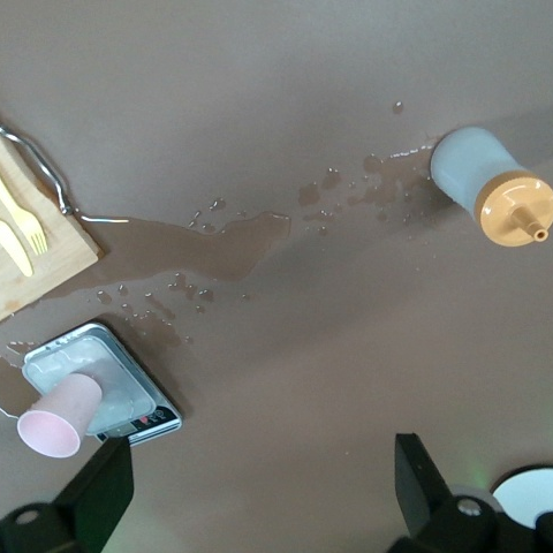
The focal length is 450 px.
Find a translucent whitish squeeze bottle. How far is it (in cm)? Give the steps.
Position in the image: (513, 204)
Edges: (470, 212), (519, 163)
Size in pixels = √((519 - 470)² + (212 - 163)²) = 69 px
True size ≈ 5.0 cm
Distance from the camera = focal length × true size / size in pixels = 450 × 5.0 / 69 = 32.6 cm
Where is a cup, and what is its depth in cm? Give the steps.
Position in the image: (52, 426)
Edges: (45, 395), (82, 436)
Size in pixels = √((82 - 45)² + (436 - 395)²) = 55 px
True size ≈ 6.8 cm
Distance from the camera = focal length × true size / size in pixels = 450 × 6.8 / 55 = 55.6 cm
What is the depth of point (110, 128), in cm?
47.6
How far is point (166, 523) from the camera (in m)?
0.799
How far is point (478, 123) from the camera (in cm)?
44.2
